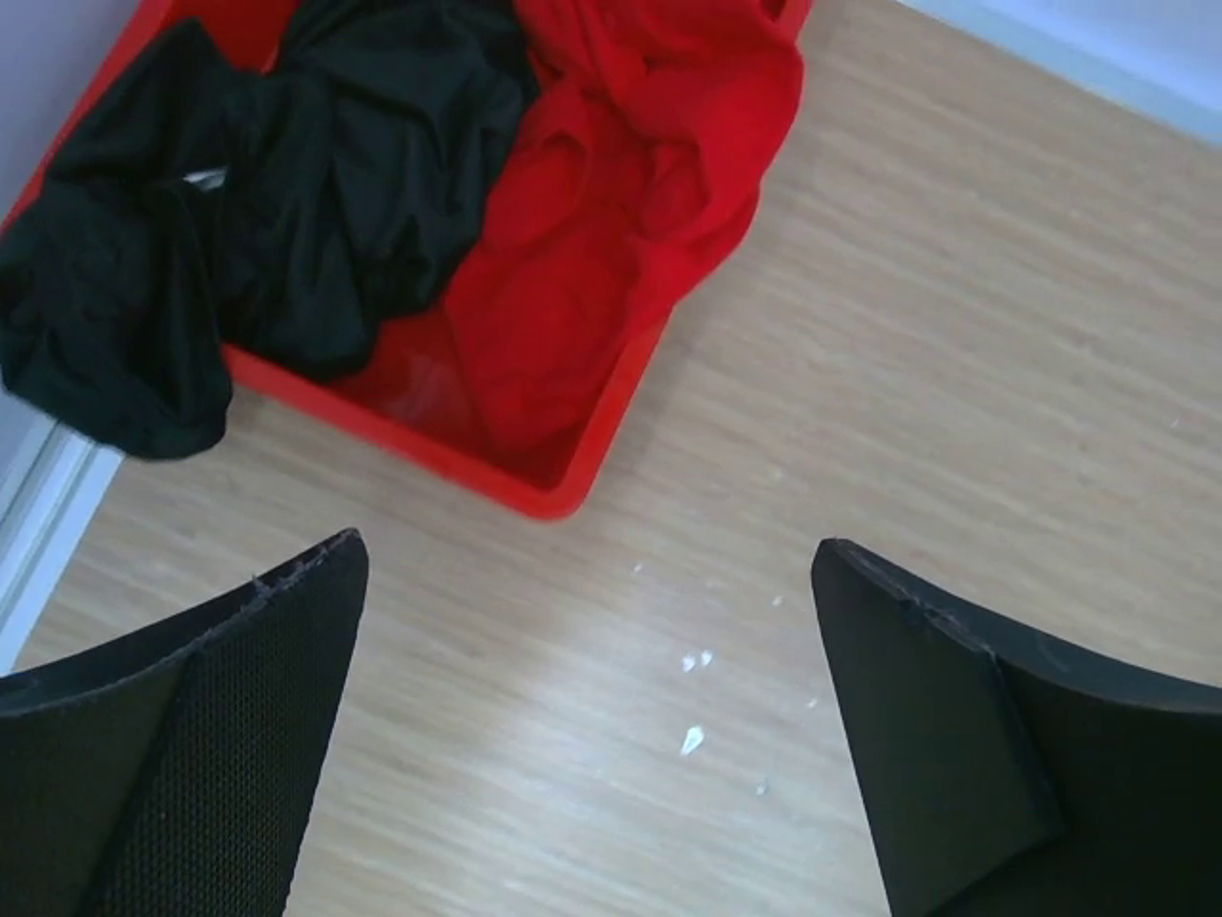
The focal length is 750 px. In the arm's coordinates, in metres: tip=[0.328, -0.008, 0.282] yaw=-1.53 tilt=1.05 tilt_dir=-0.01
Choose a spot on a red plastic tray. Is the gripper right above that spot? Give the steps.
Red plastic tray: at (543, 493)
Going straight down, the gripper lands at: (561, 577)
Gap right in the image: about -0.011 m
Gap up in the image: about 0.036 m
Image right, in the arm's axes = (cos(yaw), sin(yaw)) = (cos(-1.53), sin(-1.53)) = (0.041, -0.999)
Image up, in the arm's axes = (-sin(yaw), cos(yaw)) = (0.999, 0.041)
Move = gap right * image right + gap up * image up = -0.011 * (0.041, -0.999) + 0.036 * (0.999, 0.041) = (0.036, 0.012) m
Goal = tip + move = (0.328, -0.008) + (0.036, 0.012) = (0.364, 0.004) m
Length of the move = sqrt(0.036^2 + 0.012^2) = 0.038 m
Lined up (within 0.02 m)? 0.038 >= 0.02, so no
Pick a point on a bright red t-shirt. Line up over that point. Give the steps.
Bright red t-shirt: at (611, 213)
Going straight down, the gripper lands at: (561, 577)
Gap right in the image: about 0.026 m
Gap up in the image: about 0.205 m
Image right, in the arm's axes = (cos(yaw), sin(yaw)) = (cos(-1.53), sin(-1.53)) = (0.041, -0.999)
Image up, in the arm's axes = (-sin(yaw), cos(yaw)) = (0.999, 0.041)
Move = gap right * image right + gap up * image up = 0.026 * (0.041, -0.999) + 0.205 * (0.999, 0.041) = (0.206, -0.018) m
Goal = tip + move = (0.328, -0.008) + (0.206, -0.018) = (0.534, -0.026) m
Length of the move = sqrt(0.206^2 + (-0.018)^2) = 0.207 m
Already lined up (within 0.02 m)? 0.207 >= 0.02, so no
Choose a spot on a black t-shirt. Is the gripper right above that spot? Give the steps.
Black t-shirt: at (249, 213)
Going straight down, the gripper lands at: (561, 577)
Gap right in the image: about -0.153 m
Gap up in the image: about 0.171 m
Image right, in the arm's axes = (cos(yaw), sin(yaw)) = (cos(-1.53), sin(-1.53)) = (0.041, -0.999)
Image up, in the arm's axes = (-sin(yaw), cos(yaw)) = (0.999, 0.041)
Move = gap right * image right + gap up * image up = -0.153 * (0.041, -0.999) + 0.171 * (0.999, 0.041) = (0.165, 0.160) m
Goal = tip + move = (0.328, -0.008) + (0.165, 0.160) = (0.493, 0.152) m
Length of the move = sqrt(0.165^2 + 0.160^2) = 0.230 m
Lined up (within 0.02 m)? 0.230 >= 0.02, so no
